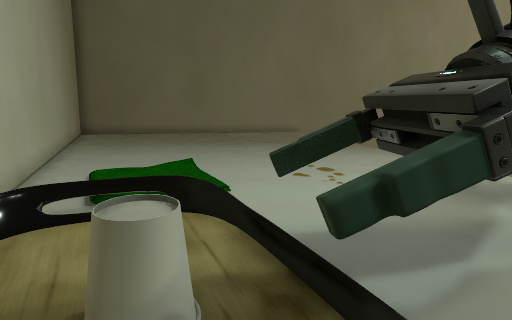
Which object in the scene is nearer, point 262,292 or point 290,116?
point 262,292

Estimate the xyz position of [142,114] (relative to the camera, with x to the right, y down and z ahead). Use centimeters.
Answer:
(-43.9, -17.6, 124.9)

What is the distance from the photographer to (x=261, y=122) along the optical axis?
143.6 cm

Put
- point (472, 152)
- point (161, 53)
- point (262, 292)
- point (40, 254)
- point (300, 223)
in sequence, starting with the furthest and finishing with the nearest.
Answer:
1. point (161, 53)
2. point (300, 223)
3. point (40, 254)
4. point (262, 292)
5. point (472, 152)

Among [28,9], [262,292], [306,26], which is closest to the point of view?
[262,292]

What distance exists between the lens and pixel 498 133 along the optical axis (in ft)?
0.447

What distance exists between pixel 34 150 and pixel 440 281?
0.666 metres

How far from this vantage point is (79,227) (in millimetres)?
343

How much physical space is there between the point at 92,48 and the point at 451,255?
1238mm

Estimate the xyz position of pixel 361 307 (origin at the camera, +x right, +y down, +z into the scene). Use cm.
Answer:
(6.7, 9.3, 20.4)

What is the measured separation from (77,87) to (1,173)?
816mm

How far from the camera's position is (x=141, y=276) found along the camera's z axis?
168 millimetres

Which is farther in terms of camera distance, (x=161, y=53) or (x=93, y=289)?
(x=161, y=53)

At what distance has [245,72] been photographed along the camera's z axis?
1368 mm

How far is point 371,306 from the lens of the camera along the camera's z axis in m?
0.199

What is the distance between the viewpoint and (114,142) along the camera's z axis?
1.006 meters

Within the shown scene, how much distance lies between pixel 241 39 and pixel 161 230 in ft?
4.203

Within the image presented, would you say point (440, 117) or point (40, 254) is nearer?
point (440, 117)

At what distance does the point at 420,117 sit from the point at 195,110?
1.174 meters

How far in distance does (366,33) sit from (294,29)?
389mm

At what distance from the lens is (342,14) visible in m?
1.485

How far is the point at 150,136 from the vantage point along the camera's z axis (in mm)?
1184

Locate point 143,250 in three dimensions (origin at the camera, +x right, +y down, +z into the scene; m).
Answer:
(-0.058, 0.047, 0.168)
